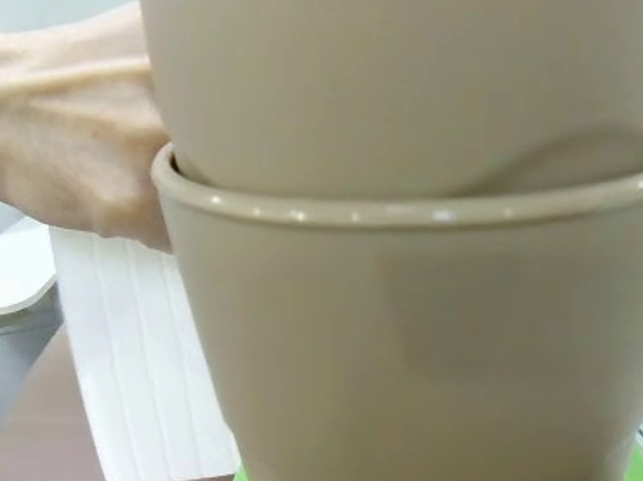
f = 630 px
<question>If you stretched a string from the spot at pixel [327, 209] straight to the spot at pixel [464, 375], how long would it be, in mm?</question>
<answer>Approximately 24 mm.</answer>
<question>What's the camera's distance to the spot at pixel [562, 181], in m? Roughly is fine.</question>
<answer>Approximately 0.06 m.</answer>
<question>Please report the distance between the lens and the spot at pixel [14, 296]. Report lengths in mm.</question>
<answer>Approximately 1081 mm.</answer>
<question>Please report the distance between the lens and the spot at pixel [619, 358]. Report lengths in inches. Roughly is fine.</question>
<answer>Approximately 3 in.</answer>
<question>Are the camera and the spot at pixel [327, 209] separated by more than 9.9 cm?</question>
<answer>No.</answer>
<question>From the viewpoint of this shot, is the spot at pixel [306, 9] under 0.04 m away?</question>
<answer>No.</answer>
